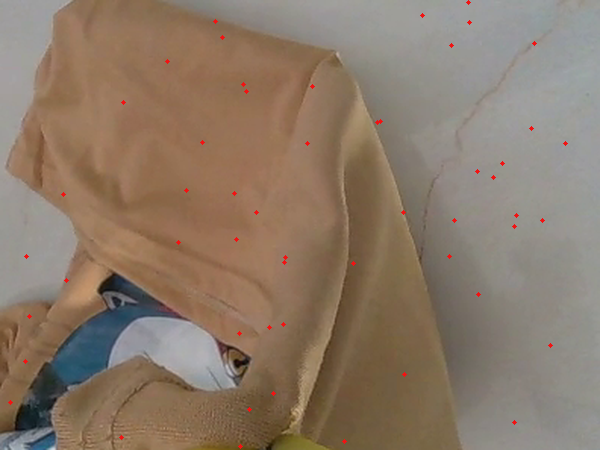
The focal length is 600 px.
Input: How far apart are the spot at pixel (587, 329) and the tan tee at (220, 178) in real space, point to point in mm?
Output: ~195 mm
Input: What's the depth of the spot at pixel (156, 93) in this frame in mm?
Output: ~342 mm
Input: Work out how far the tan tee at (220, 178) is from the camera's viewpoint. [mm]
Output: ~328 mm
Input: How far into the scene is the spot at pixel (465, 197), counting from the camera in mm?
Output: ~294 mm
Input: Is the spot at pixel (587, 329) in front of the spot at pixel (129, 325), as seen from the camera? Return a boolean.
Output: True
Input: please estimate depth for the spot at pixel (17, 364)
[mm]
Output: ~359 mm
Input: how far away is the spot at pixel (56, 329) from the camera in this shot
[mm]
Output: ~355 mm
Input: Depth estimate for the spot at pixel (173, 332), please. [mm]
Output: ~334 mm
